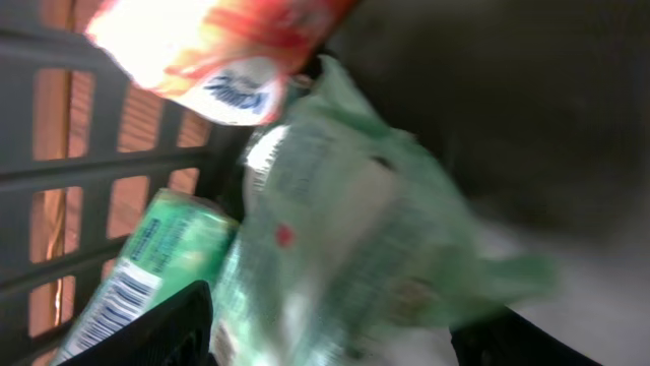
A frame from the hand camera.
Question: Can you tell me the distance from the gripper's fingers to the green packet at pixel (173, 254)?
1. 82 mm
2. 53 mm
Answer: 2

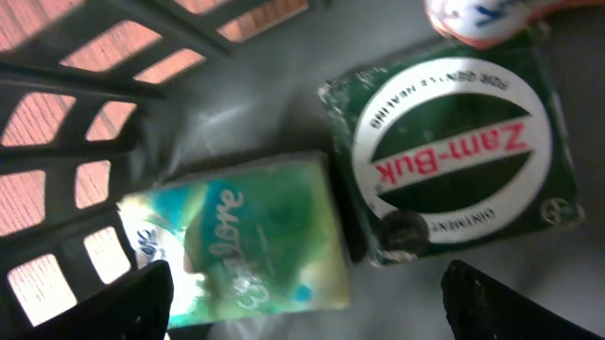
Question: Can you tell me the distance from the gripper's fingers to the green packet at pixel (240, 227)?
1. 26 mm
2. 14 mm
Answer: 1

